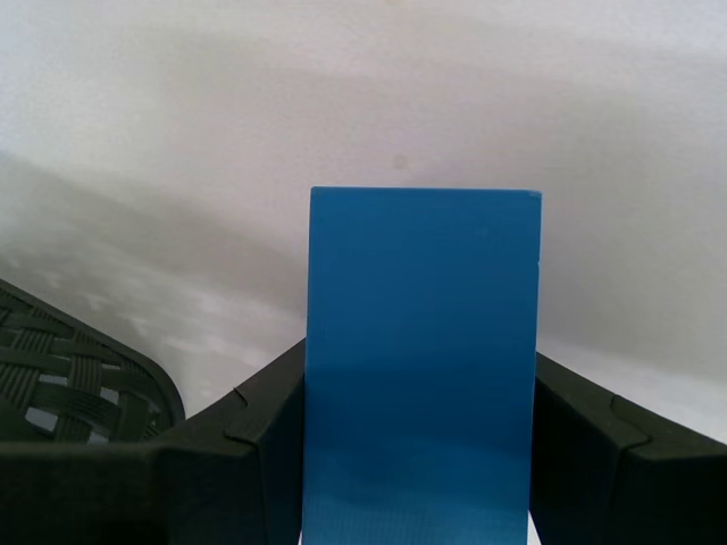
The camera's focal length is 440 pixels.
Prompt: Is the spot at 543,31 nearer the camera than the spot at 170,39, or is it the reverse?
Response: the spot at 543,31

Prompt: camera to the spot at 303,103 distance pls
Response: ~12.7 centimetres

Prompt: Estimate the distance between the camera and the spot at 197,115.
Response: ~13.5 centimetres

